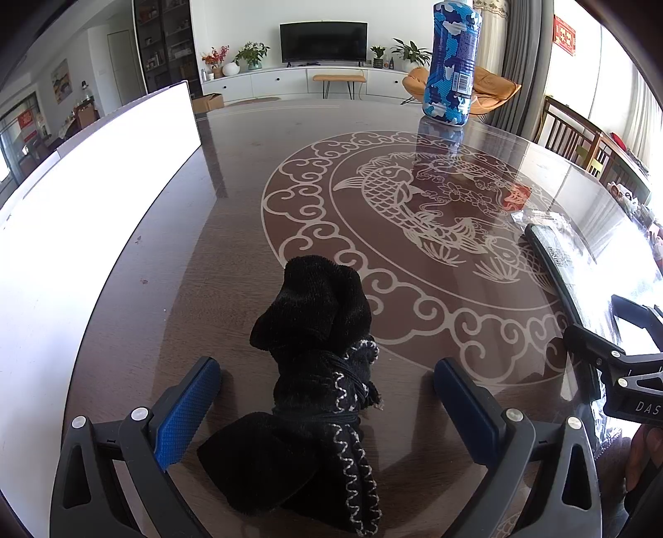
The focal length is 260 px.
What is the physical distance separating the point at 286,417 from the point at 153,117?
0.282m

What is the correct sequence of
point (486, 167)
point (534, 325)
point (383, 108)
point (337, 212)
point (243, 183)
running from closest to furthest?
point (534, 325), point (337, 212), point (243, 183), point (486, 167), point (383, 108)

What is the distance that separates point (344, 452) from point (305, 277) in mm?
61

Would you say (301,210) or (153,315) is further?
(301,210)

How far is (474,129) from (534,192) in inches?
8.65

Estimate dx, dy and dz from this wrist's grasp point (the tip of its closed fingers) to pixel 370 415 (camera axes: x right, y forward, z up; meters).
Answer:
(0.020, -0.030, -0.022)

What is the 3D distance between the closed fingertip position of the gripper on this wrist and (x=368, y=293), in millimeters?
40

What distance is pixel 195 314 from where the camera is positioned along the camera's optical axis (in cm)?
13.0

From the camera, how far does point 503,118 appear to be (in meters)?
1.678

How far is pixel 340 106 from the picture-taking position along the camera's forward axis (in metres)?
0.374

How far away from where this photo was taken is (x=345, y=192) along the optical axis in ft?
0.641

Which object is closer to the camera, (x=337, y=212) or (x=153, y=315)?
(x=153, y=315)

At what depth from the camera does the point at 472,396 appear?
71 millimetres

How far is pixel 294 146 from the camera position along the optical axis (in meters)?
0.254

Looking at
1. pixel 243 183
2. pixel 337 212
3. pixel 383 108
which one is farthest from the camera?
pixel 383 108

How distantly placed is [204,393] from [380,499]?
0.284 feet

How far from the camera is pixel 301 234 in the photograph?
0.166 m

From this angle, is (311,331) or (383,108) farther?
(383,108)

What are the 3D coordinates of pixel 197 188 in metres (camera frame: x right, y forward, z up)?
(-0.122, 0.210, 0.094)

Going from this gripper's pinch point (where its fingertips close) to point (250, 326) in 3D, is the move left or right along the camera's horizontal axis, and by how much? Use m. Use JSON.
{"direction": "left", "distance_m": 0.038}

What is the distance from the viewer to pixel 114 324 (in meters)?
0.124

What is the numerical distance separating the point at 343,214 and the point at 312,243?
0.038 metres

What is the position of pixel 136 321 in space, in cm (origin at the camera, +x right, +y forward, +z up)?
(-11.8, 12.7, -2.2)

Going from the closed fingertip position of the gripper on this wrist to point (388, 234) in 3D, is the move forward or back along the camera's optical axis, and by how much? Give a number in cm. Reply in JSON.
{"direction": "forward", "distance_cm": 3.6}

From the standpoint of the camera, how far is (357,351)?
0.286ft

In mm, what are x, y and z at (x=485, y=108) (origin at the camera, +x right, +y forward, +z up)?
(1195, 1252, 1327)

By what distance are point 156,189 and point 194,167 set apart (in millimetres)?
57
